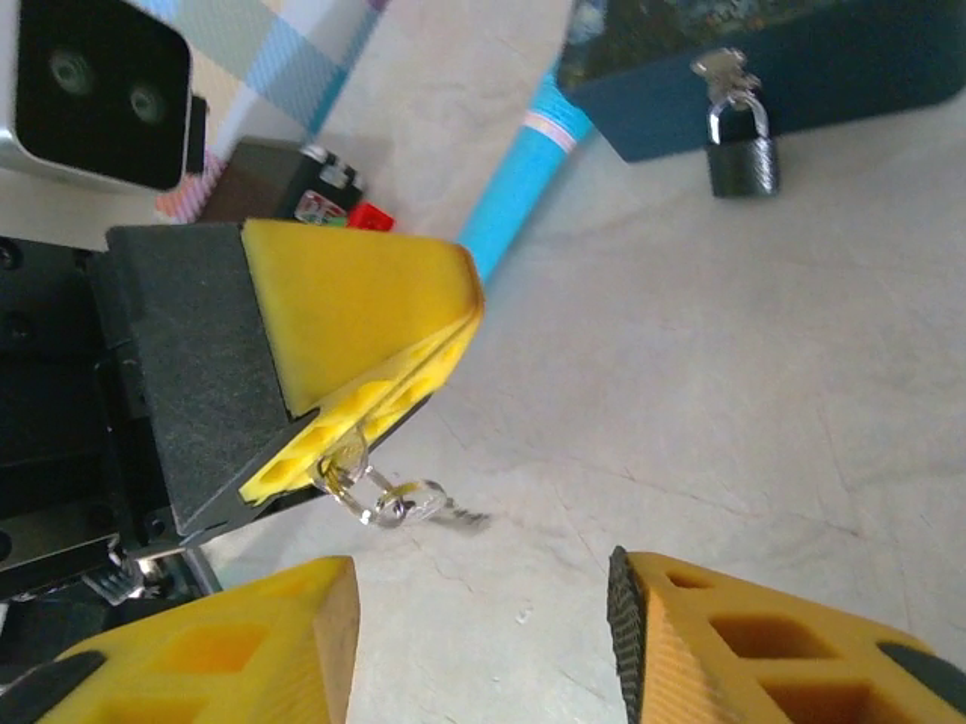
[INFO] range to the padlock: 287 mm
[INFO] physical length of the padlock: 49 mm
